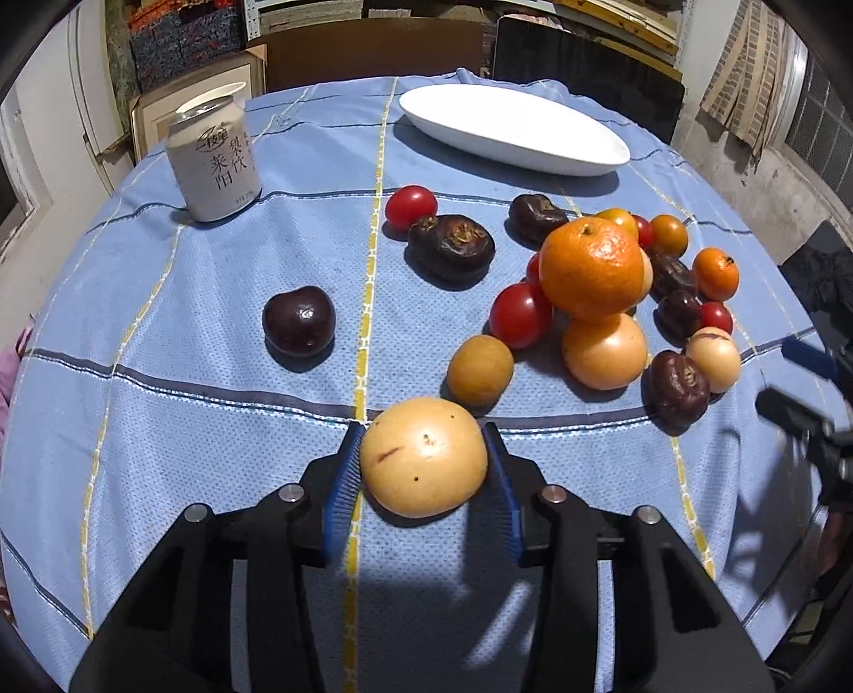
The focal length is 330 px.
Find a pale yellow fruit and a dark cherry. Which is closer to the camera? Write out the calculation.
Pale yellow fruit: at (425, 462), depth ≈ 9.2 cm
Dark cherry: at (297, 319), depth ≈ 12.9 cm
Depths: 9.2 < 12.9
Answer: pale yellow fruit
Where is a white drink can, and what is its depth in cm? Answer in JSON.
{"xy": [208, 143], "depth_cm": 15.0}
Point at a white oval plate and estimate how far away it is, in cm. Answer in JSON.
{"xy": [507, 126], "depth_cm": 31.9}
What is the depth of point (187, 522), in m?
0.058
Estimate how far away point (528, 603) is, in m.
0.093
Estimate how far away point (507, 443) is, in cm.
13.0
